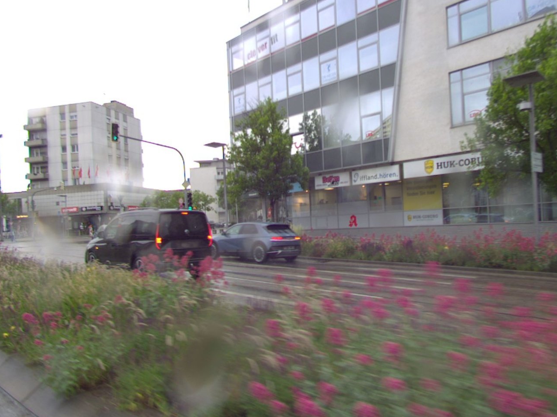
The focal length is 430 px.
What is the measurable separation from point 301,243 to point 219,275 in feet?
17.0

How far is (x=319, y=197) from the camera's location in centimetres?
3361

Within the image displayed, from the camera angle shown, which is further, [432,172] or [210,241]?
[432,172]

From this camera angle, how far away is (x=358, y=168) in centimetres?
2899

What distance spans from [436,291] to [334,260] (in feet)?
27.7

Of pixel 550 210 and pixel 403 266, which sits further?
pixel 550 210

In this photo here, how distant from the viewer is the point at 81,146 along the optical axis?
80.7m

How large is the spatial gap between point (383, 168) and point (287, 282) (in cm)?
1779

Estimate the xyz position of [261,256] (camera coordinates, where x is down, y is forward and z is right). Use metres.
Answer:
(1.79, 16.54, -0.62)

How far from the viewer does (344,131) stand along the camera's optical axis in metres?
28.5

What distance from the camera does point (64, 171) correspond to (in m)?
81.8

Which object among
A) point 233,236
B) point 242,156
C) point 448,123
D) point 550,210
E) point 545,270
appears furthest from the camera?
point 242,156

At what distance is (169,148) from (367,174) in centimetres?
1213

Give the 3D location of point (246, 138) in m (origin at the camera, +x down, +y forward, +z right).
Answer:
(-4.57, 29.11, -2.11)

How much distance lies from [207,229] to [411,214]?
61.8ft

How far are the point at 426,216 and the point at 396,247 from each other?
37.4 ft

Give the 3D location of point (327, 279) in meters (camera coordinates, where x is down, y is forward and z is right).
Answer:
(1.72, 10.64, 1.23)

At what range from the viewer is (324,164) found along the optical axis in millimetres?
29411

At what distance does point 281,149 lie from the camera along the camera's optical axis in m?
26.9

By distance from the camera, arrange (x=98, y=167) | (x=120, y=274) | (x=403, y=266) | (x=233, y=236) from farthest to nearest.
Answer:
(x=98, y=167), (x=233, y=236), (x=403, y=266), (x=120, y=274)

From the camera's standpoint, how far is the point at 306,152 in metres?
30.4

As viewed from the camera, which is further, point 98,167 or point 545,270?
point 98,167

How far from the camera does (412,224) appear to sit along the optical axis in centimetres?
2683
